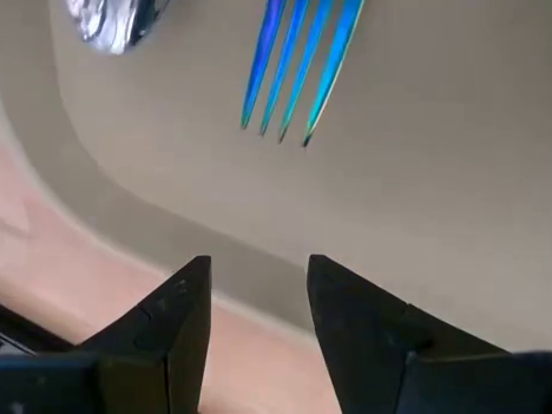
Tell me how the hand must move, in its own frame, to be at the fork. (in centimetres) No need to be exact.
Head 2 centimeters to the right, 6 centimeters up and 2 centimeters forward.

